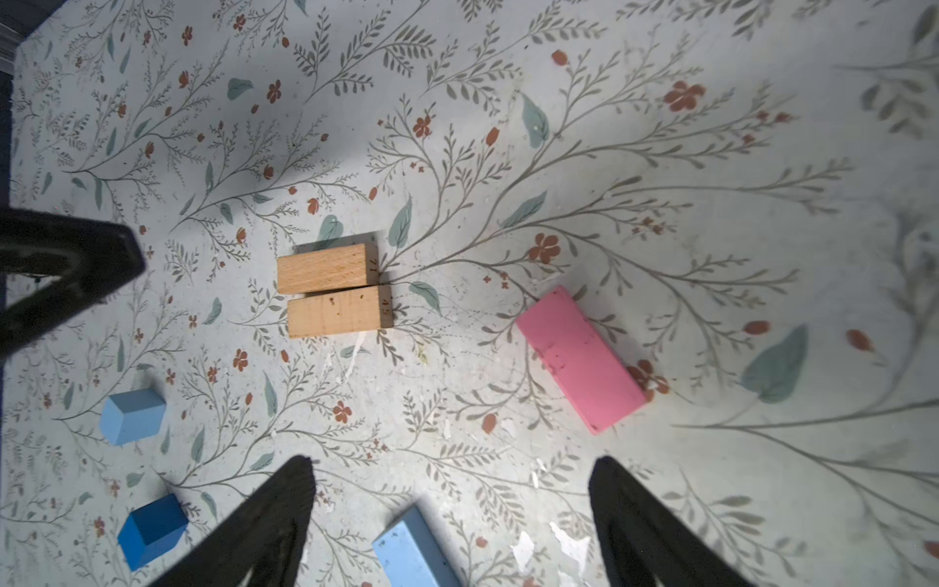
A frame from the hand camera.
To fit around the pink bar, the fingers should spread 0.028m.
